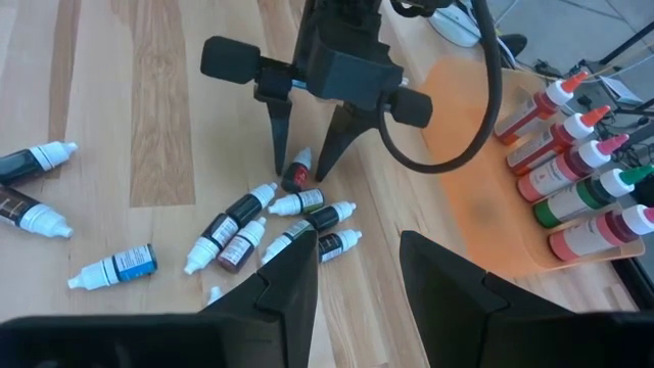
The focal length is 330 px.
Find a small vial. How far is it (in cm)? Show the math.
Position in the image: (130, 264)
Endpoints: (107, 256), (115, 284)
Apparent span = √((115 - 107)² + (284 - 256)²) = 29 px
Physical span ≈ 1.8 cm
Depth = focal length · physical span / apparent span = 330 · 1.8 / 29 = 20.5 cm
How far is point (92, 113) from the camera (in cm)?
26.7
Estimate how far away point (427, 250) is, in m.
0.087
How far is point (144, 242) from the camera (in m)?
0.236
